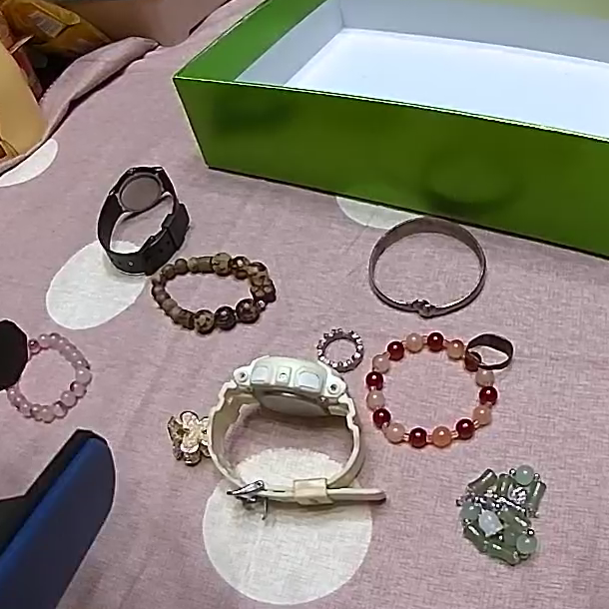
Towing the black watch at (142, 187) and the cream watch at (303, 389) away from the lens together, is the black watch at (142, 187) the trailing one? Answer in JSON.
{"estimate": "no"}
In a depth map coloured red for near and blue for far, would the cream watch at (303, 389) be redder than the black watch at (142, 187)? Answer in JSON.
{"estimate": "yes"}
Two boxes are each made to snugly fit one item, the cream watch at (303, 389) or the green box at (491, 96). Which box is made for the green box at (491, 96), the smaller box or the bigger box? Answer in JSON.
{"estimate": "the bigger box"}
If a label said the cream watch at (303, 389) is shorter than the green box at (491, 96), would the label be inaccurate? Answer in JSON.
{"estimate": "no"}
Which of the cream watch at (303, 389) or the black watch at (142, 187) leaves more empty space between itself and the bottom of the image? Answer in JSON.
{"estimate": "the black watch"}
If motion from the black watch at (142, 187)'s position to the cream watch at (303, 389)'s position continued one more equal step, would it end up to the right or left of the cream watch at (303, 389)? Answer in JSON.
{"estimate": "right"}
